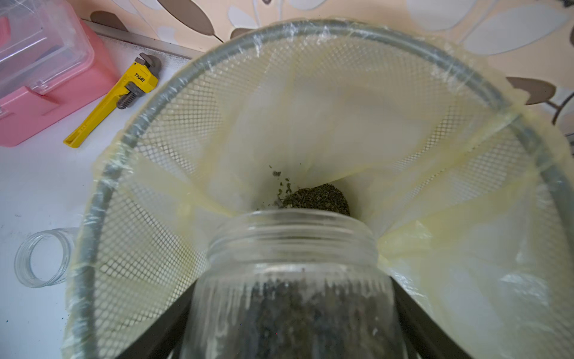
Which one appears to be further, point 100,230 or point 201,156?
point 201,156

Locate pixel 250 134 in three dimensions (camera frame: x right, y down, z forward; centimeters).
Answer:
(-3.9, -3.7, 19.2)

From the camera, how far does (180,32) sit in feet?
1.401

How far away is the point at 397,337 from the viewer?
0.071m

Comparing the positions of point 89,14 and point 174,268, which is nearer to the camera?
point 174,268

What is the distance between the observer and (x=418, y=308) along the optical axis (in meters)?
0.076

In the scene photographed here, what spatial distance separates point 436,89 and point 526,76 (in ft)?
1.016

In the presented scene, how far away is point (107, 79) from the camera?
407 mm

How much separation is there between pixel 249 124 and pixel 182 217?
0.090m

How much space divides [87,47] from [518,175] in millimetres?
601

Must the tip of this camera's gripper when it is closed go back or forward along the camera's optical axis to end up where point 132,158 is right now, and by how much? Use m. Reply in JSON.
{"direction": "forward", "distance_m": 0.017}

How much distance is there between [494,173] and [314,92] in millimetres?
135

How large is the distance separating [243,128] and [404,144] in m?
0.145

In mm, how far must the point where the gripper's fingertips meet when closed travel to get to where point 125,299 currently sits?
98

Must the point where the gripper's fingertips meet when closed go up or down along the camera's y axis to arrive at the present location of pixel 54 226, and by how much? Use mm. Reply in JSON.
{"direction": "down", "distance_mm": 37}

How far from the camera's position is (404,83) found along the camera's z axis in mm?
147

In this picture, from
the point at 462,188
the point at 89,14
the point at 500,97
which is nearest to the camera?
the point at 500,97

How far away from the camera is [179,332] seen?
0.281 ft

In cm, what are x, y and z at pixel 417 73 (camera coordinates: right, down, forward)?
(8.6, -6.6, 13.8)

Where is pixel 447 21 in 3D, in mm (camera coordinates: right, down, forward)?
(205, -189, 263)

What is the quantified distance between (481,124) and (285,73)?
5.32 inches

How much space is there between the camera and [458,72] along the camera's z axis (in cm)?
12.5

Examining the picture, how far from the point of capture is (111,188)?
109 millimetres

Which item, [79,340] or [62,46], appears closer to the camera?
[79,340]

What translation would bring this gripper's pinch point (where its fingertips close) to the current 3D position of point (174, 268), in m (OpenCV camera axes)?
(-0.085, 0.012, 0.049)

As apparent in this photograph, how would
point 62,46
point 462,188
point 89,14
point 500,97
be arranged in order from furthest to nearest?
point 89,14, point 62,46, point 462,188, point 500,97

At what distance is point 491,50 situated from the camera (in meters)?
0.279
